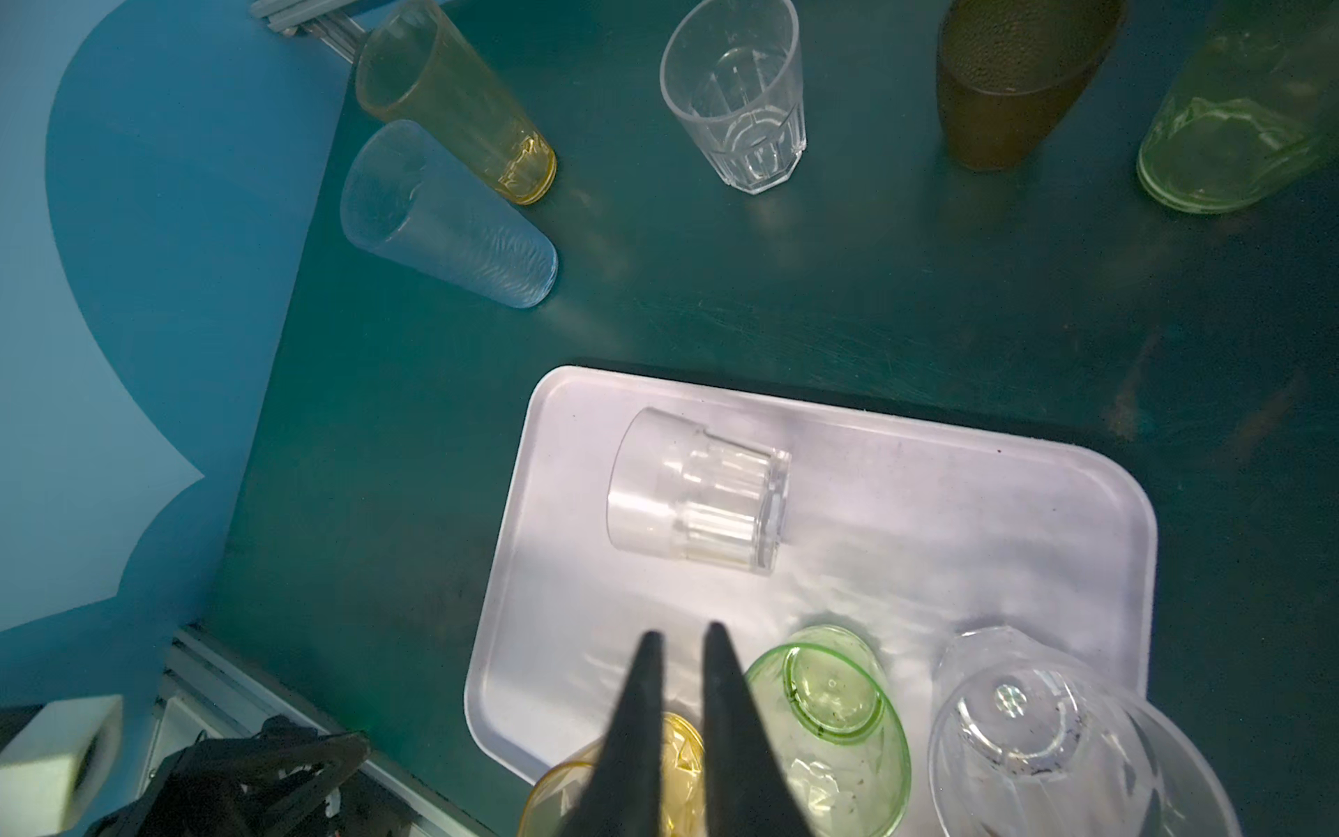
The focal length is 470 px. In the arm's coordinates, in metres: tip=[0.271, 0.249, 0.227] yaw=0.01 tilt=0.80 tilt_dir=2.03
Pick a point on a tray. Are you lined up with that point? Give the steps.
Tray: pixel (950, 530)
Where the gripper would land if lowered straight down: (812, 554)
Gap right in the picture ≈ 0.075 m
Gap up in the picture ≈ 0.014 m
Picture right, in the arm's axes = (cos(yaw), sin(yaw)) = (cos(0.01), sin(0.01)) = (1.000, 0.010)
Picture up, in the arm's axes = (-sin(yaw), cos(yaw)) = (-0.010, 1.000)
Move = gap right · picture right + gap up · picture up = 0.075 · (1.000, 0.010) + 0.014 · (-0.010, 1.000) = (0.075, 0.015) m
New position = tip + move = (0.271, 0.249) + (0.075, 0.015) = (0.346, 0.264) m
Distance to move = √(0.075² + 0.015²) = 0.076 m
Lined up (within 0.02 m)? 0.076 ≥ 0.02, so no
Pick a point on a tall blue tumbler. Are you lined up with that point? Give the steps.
Tall blue tumbler: pixel (420, 213)
Where the gripper would land if lowered straight down: (812, 554)
Gap right in the picture ≈ -0.204 m
Gap up in the picture ≈ 0.192 m
Picture right, in the arm's axes = (cos(yaw), sin(yaw)) = (cos(0.01), sin(0.01)) = (1.000, 0.010)
Picture up, in the arm's axes = (-sin(yaw), cos(yaw)) = (-0.010, 1.000)
Move = gap right · picture right + gap up · picture up = -0.204 · (1.000, 0.010) + 0.192 · (-0.010, 1.000) = (-0.206, 0.190) m
New position = tip + move = (0.271, 0.249) + (-0.206, 0.190) = (0.065, 0.439) m
Distance to move = √((-0.206)² + 0.190²) = 0.280 m
Lined up (within 0.02 m)? 0.280 ≥ 0.02, so no
